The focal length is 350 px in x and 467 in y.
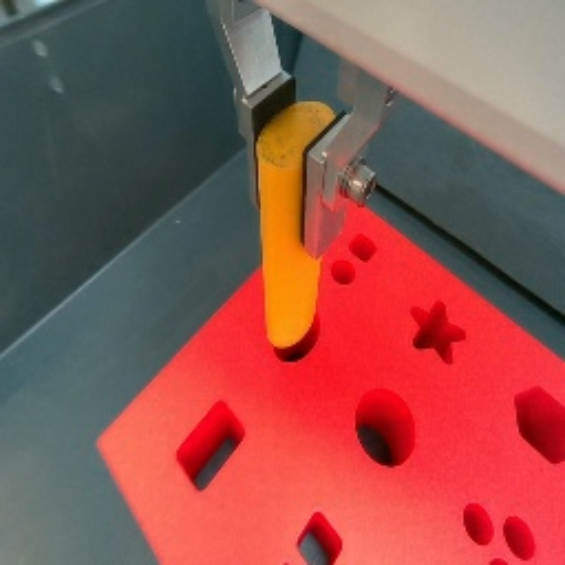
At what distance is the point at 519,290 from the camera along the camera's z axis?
30.5 centimetres

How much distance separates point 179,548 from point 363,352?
13.4 centimetres

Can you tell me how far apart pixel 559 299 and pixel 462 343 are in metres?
0.132

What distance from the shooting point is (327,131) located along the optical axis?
12.4 cm

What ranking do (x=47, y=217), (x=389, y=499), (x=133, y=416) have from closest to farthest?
1. (x=389, y=499)
2. (x=133, y=416)
3. (x=47, y=217)

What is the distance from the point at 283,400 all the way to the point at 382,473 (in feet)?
0.207

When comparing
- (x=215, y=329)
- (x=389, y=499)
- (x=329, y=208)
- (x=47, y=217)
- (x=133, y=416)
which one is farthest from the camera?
(x=47, y=217)

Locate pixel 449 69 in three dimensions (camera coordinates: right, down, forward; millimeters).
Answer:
(33, -30, 65)

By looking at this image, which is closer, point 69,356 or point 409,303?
point 409,303

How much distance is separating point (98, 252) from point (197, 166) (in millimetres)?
118

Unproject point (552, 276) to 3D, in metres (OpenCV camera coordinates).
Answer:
(0.234, -0.003, 0.288)

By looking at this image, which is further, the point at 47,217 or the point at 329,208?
the point at 47,217

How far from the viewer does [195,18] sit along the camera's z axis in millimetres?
314

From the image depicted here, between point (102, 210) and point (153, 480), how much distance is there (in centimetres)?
19.6

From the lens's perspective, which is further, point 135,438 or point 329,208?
point 135,438

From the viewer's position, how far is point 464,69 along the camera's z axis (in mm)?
63

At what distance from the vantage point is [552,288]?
0.289 m

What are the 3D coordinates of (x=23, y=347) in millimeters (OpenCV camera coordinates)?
(-208, 40, 280)

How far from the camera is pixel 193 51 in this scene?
1.056 feet

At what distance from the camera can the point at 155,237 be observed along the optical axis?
1.107 ft

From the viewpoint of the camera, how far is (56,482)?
232 millimetres

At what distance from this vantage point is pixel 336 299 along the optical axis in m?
0.242

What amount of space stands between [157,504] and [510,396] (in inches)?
8.34
